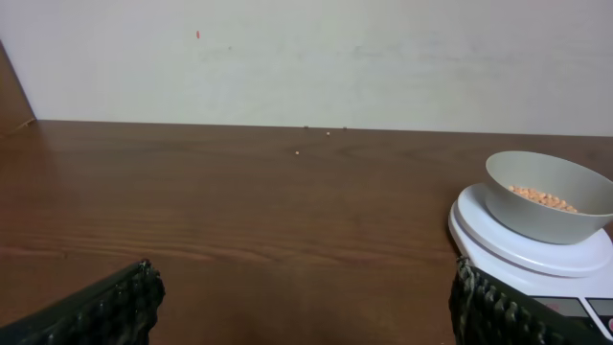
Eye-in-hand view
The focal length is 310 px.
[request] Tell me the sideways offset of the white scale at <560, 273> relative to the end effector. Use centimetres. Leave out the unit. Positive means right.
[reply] 22.6
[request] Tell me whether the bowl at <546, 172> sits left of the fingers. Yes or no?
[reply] No.
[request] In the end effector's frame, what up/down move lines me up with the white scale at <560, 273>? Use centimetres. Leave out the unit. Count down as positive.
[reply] 13.0
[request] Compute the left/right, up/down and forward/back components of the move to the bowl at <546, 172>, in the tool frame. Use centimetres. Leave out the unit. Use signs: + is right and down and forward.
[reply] 27.2, 8.3, 24.7
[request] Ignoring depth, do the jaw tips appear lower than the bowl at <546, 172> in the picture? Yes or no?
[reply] Yes.
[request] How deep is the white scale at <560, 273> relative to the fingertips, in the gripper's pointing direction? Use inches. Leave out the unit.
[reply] 5.4
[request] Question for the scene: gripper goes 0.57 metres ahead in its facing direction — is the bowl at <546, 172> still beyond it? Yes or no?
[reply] No.
